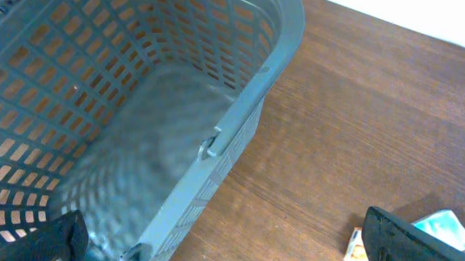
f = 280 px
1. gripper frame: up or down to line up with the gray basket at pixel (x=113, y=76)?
down
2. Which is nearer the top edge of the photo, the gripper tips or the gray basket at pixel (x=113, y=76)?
the gray basket at pixel (x=113, y=76)
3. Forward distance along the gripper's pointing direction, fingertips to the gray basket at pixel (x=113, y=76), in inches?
approx. 15.1 in
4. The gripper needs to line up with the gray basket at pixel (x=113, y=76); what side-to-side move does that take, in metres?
0.188 m left
